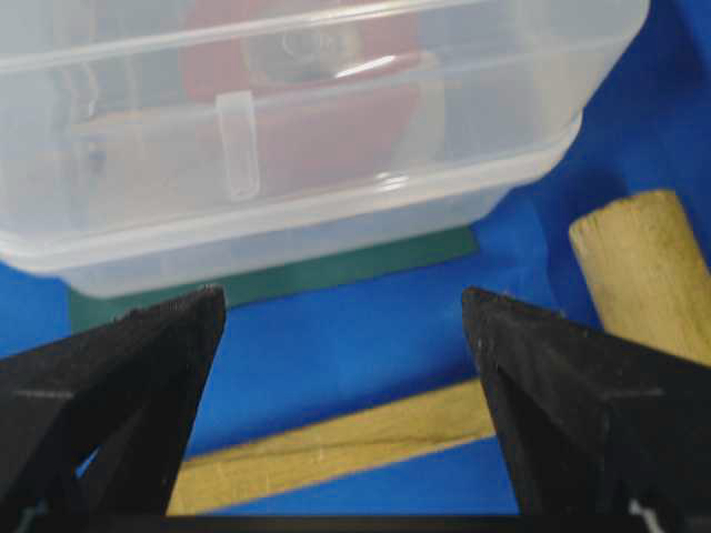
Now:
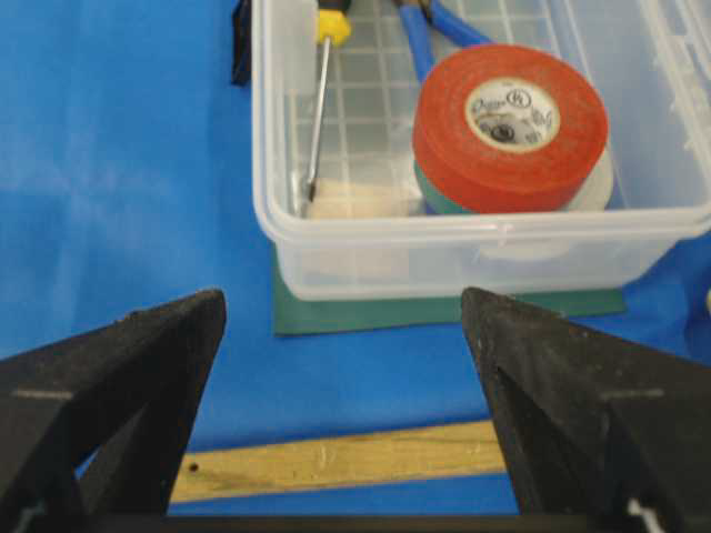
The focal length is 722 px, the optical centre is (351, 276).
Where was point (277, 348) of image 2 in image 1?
hidden
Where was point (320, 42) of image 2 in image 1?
out of view
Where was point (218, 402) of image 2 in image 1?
hidden
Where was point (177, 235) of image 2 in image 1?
out of view
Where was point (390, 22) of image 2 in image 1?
out of view
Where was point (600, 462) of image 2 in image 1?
on the gripper
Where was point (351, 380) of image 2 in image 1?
hidden
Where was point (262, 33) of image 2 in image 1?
out of view
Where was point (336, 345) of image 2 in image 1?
hidden
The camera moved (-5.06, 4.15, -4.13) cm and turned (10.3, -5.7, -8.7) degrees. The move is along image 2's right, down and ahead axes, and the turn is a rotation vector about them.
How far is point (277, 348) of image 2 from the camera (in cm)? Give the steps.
Match in image 1: hidden, so can't triangulate
Depth ≈ 32.5 cm
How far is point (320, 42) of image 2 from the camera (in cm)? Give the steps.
Match in image 1: out of view, so can't triangulate
Depth ≈ 40.0 cm
